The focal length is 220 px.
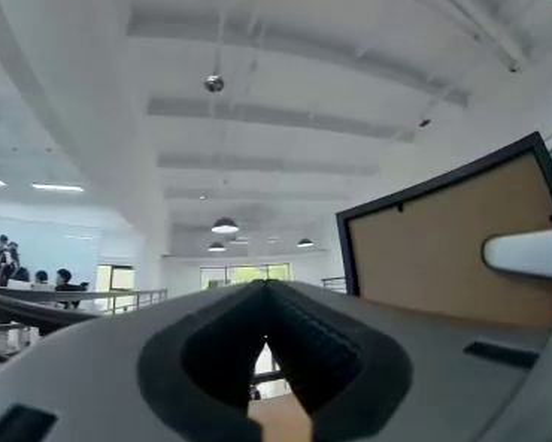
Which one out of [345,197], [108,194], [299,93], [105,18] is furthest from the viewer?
[345,197]

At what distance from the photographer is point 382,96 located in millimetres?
3085

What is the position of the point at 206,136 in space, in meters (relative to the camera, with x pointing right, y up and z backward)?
(-1.221, 1.452, -3.626)

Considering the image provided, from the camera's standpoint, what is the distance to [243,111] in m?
3.168

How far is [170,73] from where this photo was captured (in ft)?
7.457

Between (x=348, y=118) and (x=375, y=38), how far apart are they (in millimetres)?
1580

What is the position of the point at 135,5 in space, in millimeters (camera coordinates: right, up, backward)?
(-1405, 2068, -1320)

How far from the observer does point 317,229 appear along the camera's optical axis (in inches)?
276.07

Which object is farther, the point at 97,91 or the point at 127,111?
the point at 127,111

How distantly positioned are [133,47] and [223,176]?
3225 mm

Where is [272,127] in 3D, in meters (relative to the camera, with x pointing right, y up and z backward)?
(-0.050, 1.574, -3.590)

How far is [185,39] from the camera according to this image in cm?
171.4

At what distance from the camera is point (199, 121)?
3223 millimetres

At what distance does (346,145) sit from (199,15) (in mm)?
3578

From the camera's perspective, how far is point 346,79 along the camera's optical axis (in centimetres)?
271.2

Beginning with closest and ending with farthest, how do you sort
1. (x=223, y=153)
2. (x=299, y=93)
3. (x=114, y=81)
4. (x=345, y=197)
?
(x=114, y=81)
(x=299, y=93)
(x=223, y=153)
(x=345, y=197)

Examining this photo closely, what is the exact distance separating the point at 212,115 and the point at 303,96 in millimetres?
1409

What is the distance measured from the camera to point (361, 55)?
233.5cm

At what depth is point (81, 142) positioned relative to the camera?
143.1cm

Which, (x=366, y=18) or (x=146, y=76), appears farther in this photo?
(x=146, y=76)

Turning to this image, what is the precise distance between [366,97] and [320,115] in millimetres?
812

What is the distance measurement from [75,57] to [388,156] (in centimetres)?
572.1

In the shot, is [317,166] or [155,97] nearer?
[155,97]
